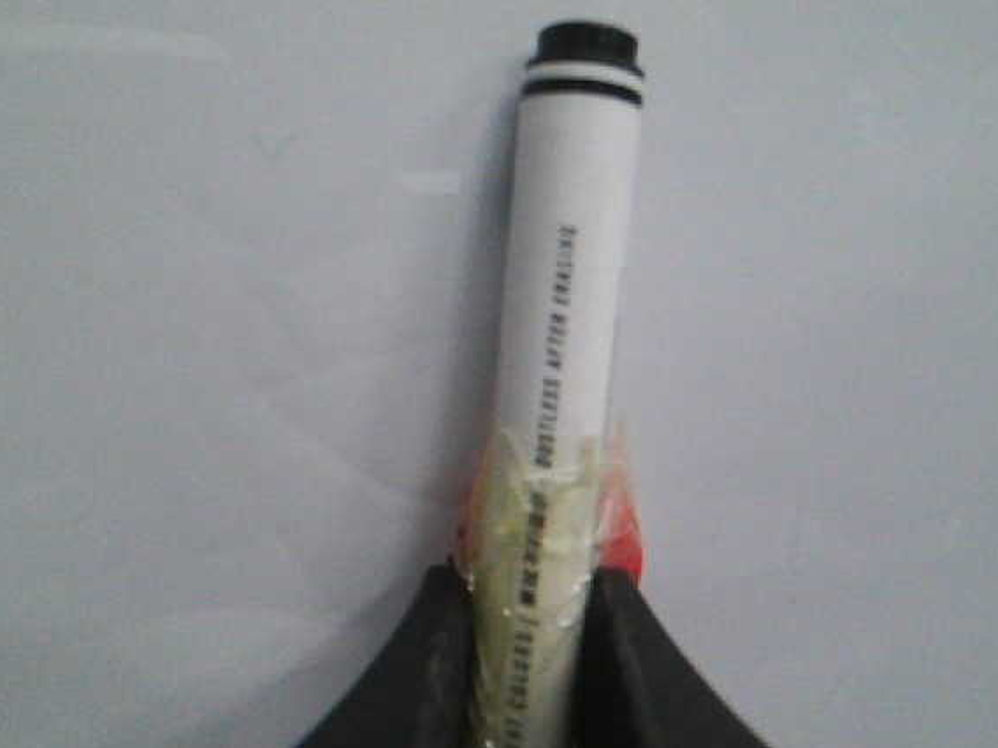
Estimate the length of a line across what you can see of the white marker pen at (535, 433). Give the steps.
Real size ≈ 1.3 cm
Edge pixels: (495, 429), (603, 440)
Size in pixels = √((603 - 495)² + (440 - 429)²) = 109 px
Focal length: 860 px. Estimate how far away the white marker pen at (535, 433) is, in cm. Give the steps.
Distance from the camera = focal length · real size / size in pixels = 860 · 1.3 / 109 = 10.3 cm
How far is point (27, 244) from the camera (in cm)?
10.1
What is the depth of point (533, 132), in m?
0.10
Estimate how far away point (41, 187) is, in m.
0.10
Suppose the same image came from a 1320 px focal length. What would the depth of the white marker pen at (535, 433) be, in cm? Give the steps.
Distance from the camera = focal length · real size / size in pixels = 1320 · 1.3 / 109 = 15.7 cm
